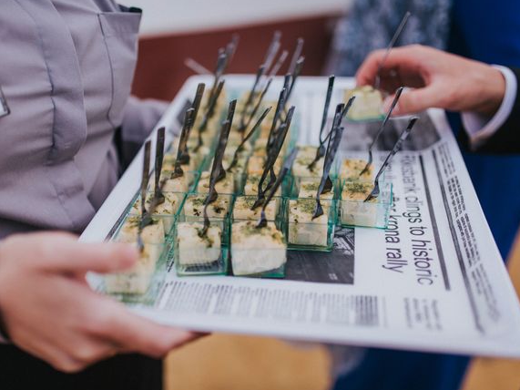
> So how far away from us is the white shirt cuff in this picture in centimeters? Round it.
The camera is 70 centimetres from the white shirt cuff.
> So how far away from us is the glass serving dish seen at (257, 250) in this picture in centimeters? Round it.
The camera is 57 centimetres from the glass serving dish seen at (257, 250).
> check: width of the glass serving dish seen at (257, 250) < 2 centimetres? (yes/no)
no
